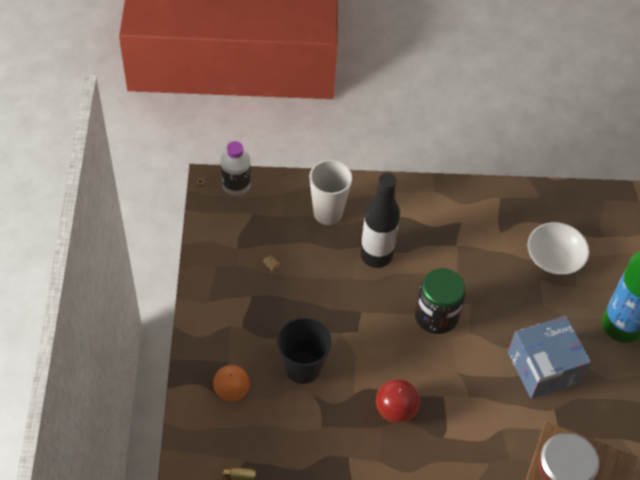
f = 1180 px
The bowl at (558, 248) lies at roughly 2.2 m from the camera.
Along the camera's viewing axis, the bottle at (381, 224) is 2.0 m out.
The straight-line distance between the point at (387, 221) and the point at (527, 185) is 0.4 m.
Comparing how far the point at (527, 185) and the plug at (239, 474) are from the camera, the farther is the point at (527, 185).
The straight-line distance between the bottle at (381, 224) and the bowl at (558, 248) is 0.4 m.
